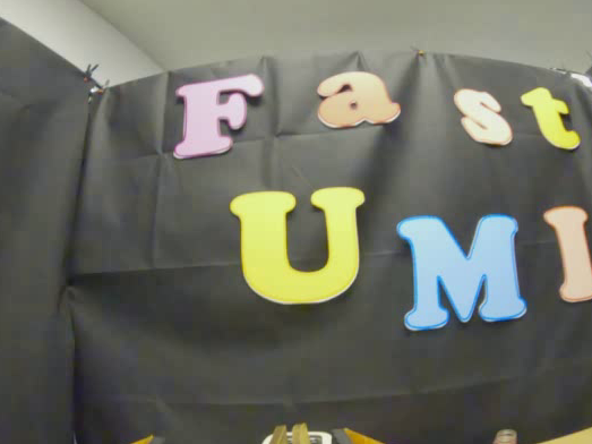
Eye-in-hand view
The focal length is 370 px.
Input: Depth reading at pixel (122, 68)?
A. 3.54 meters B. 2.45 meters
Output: B
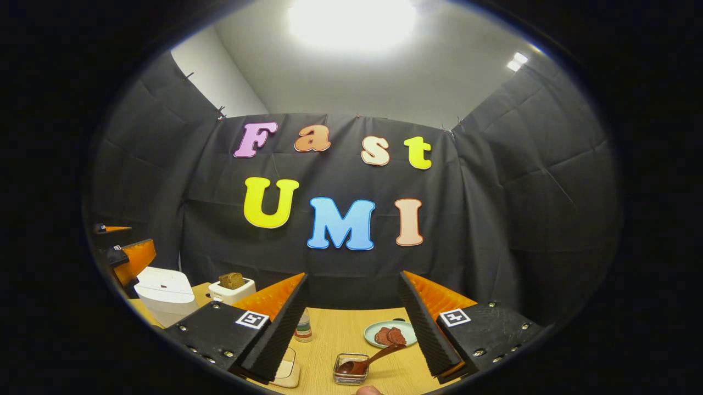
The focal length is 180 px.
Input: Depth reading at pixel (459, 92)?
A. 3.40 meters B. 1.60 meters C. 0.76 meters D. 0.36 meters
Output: B
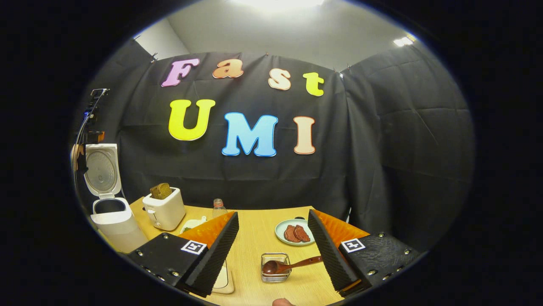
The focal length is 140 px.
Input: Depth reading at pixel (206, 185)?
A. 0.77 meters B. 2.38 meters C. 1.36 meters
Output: A
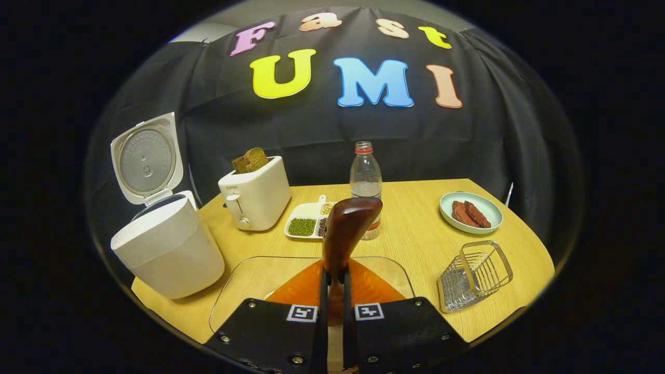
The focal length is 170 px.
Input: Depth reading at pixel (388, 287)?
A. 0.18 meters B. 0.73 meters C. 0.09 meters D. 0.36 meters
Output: C
